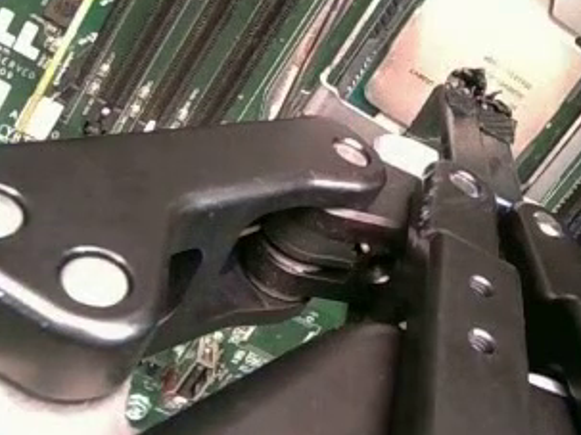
### Depth order question: does pixel <45, 31> come after pixel <409, 292> going away from the camera?
yes

### Which is farther away in this picture, pixel <31, 167> or pixel <60, 108>?
pixel <60, 108>

### Quick check: how far is pixel <31, 167> from pixel <302, 94>? (in inches) Just the number.
4.1

### So how far away from us is pixel <302, 94> in this picture? (in inches) Just the number.
7.1

### Estimate how far from the lens pixel <340, 217> is. (in inches) Just the number.
4.3

### What distance separates pixel <298, 190> from the camera? (in inches) Just the number.
4.0

